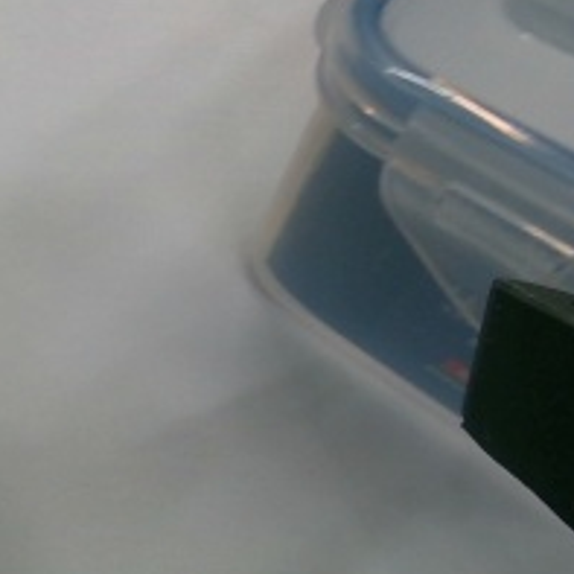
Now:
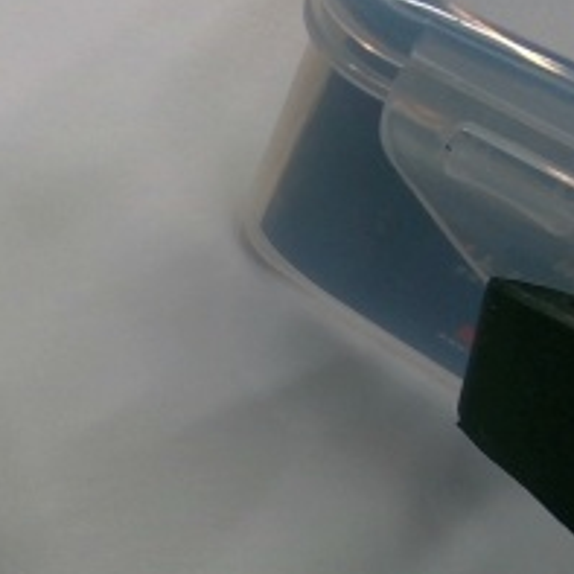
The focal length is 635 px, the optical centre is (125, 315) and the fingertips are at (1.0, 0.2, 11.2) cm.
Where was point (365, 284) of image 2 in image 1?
[361, 316]
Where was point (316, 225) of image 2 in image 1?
[318, 263]
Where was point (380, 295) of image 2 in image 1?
[374, 327]
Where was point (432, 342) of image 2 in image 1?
[421, 373]
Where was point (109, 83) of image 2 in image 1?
[129, 124]
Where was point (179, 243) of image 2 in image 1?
[189, 272]
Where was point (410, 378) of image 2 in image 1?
[399, 406]
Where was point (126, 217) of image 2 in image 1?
[141, 246]
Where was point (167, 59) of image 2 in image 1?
[184, 105]
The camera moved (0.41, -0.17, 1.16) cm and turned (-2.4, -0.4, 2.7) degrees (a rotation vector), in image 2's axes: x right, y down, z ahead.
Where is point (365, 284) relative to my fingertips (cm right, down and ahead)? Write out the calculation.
Same point in image 1: (361, 316)
Lens distortion: small
Without the rotation = (361, 316) rotated by (2.4, 0.4, -2.7) degrees = (365, 278)
Parallax in y = 278 − 284 = -6 px, too small to triangulate
Depth by eye ≈ 12.2 cm
Right of the camera = (x − centre x) × depth ÷ focal length = (365 − 125) × 12.2 ÷ 635 = 4.6 cm
Down from the camera = (y − centre y) × depth ÷ focal length = (284 − 315) × 12.2 ÷ 635 = -0.6 cm
From the fingertips = (right, down, depth) − fingertips = (4.6, -0.6, 12.2) − (1.0, 0.2, 11.2) = (3.6, -0.8, 1.0) cm
Between the fingers? maybe
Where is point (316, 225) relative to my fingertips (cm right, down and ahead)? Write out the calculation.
Same point in image 1: (318, 263)
Lens distortion: small
Without the rotation = (318, 263) rotated by (2.4, 0.4, -2.7) degrees = (320, 227)
Parallax in x = 320 − 316 = 4 px, too small to triangulate
Depth by eye ≈ 11.9 cm
Right of the camera = (x − centre x) × depth ÷ focal length = (316 − 125) × 11.9 ÷ 635 = 3.6 cm
Down from the camera = (y − centre y) × depth ÷ focal length = (225 − 315) × 11.9 ÷ 635 = -1.7 cm
From the fingertips = (right, down, depth) − fingertips = (3.6, -1.7, 11.9) − (1.0, 0.2, 11.2) = (2.6, -1.9, 0.7) cm
Between the fingers? maybe
